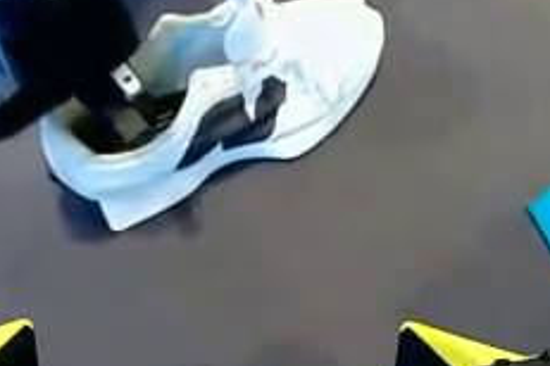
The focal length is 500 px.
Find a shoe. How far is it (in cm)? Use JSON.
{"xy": [258, 74], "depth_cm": 34.4}
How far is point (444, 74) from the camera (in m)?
0.42
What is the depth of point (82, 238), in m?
0.40
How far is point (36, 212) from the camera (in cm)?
41.5
